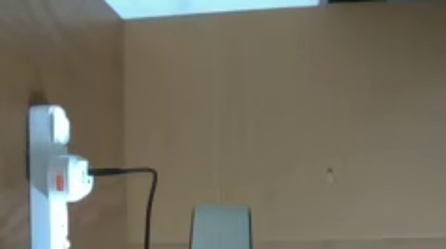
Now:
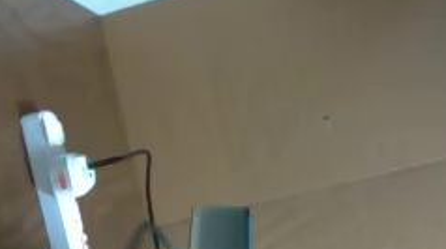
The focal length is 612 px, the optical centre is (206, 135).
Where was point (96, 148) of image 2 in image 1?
[97, 156]
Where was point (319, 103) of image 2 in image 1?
[325, 154]
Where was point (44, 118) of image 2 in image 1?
[53, 113]
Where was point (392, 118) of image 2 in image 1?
[395, 185]
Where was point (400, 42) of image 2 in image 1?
[418, 110]
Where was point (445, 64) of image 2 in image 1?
out of view
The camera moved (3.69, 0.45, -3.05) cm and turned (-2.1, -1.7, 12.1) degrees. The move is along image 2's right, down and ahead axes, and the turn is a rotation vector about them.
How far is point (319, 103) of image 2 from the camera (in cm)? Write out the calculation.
In image 1: (325, 154)
Lens distortion: small
Without the rotation = (325, 154) rotated by (2.1, 1.7, -12.1) degrees = (343, 104)
Parallax in x = 343 - 319 = 24 px
Pixels from centre = 343 - 206 = 137 px
Depth = (focal length * move right - pixels from centre * move ahead) / parallax = (612 * 3.69 - 137 * (-3.05)) / 24 = (2258.28 - (-417.85)) / 24 = 2676.13 / 24 = 111.5 cm
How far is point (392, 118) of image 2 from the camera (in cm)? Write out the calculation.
In image 1: (395, 185)
Lens distortion: small
Without the rotation = (395, 185) rotated by (2.1, 1.7, -12.1) degrees = (419, 120)
Parallax in x = 419 - 392 = 27 px
Pixels from centre = 419 - 206 = 213 px
Depth = (focal length * move right - pixels from centre * move ahead) / parallax = (612 * 3.69 - 213 * (-3.05)) / 27 = (2258.28 - (-649.65)) / 27 = 2907.93 / 27 = 107.7 cm
